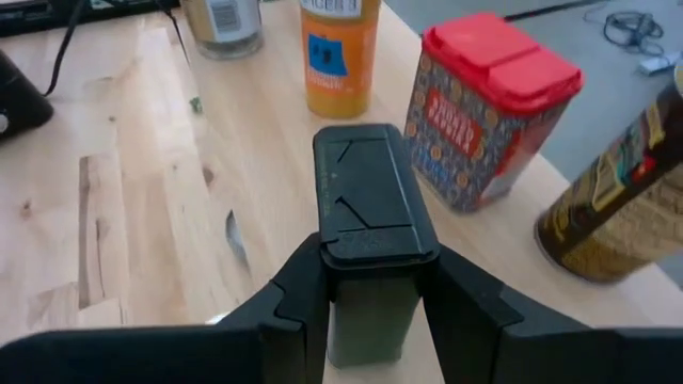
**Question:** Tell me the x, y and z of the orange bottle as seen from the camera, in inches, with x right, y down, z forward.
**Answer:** (0.0, -3.3, 7.7)

